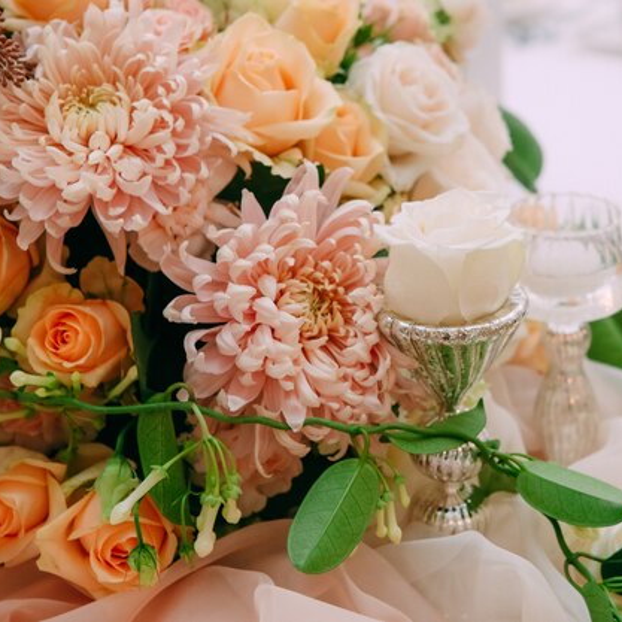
[request] I need the width of the white rose at pixel (x=451, y=258). Give it in inches. Leave out the unit.
[reply] 2.3
[request] Is the pink chrysanthemum at pixel (x=290, y=311) more than 9 in wide, edge to edge? (yes/no)
[reply] No
[request] How much is the width of the peach rose at pixel (x=102, y=546)? Give it in inches. Leave out the unit.
[reply] 2.2
[request] Need the farther of the glass candlestick at pixel (x=572, y=303) and the white rose at pixel (x=451, y=258) from the camera.
[reply] glass candlestick
[request] What distance separates the pink chrysanthemum at pixel (x=290, y=311) from the camera? Give it in inches. Leave out the unit.
[reply] 29.4
